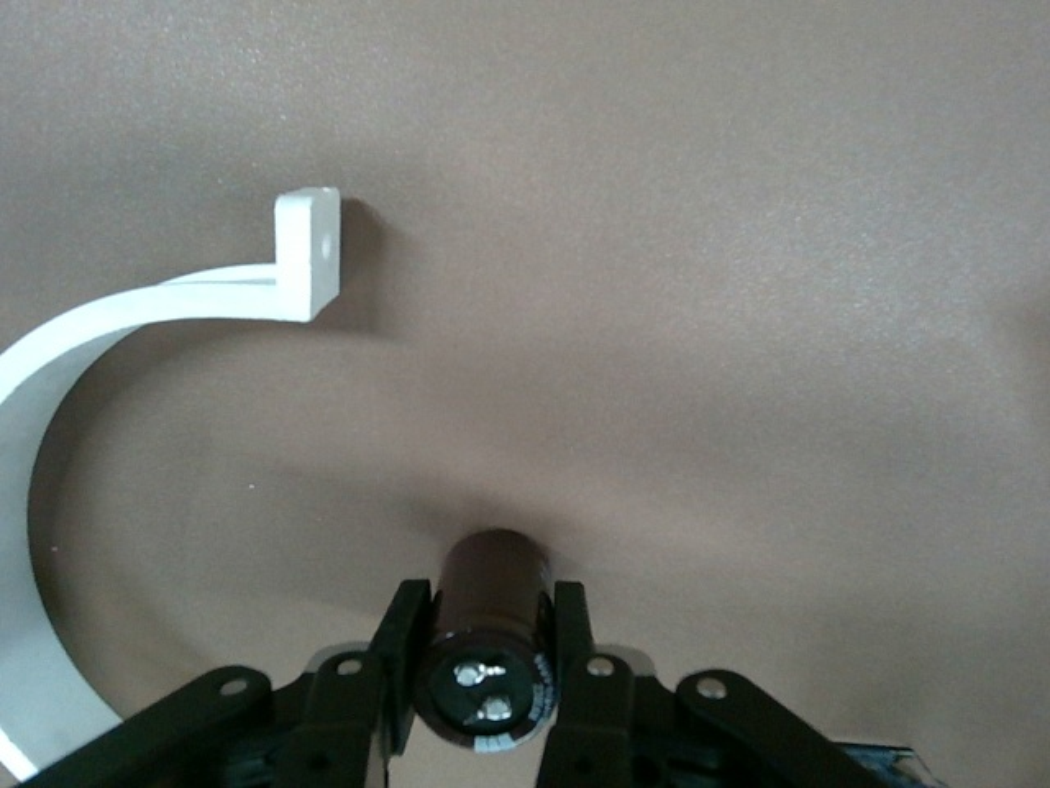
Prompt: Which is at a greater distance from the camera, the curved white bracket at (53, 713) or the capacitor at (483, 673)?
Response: the curved white bracket

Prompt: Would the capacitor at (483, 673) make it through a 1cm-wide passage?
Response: no

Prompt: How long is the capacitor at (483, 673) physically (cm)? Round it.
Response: about 5cm

